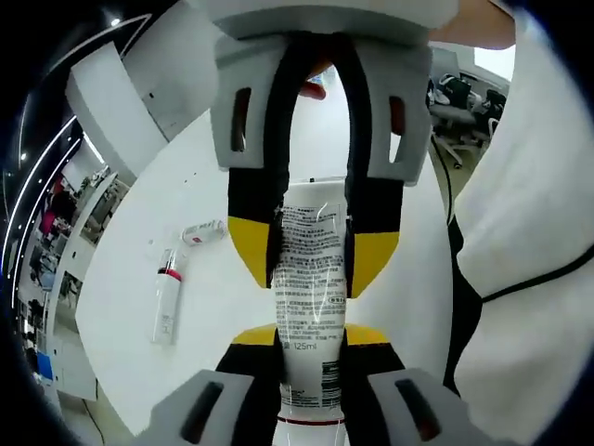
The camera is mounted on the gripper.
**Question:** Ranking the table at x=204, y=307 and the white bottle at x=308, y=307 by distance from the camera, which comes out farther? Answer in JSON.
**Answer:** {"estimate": "table"}

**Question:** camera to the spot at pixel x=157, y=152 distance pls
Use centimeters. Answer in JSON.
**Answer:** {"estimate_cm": 191.2}

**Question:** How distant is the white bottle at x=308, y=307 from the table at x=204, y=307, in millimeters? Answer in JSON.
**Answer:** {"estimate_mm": 236}

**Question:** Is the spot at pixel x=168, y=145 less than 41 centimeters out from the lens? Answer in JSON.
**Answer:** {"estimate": false}

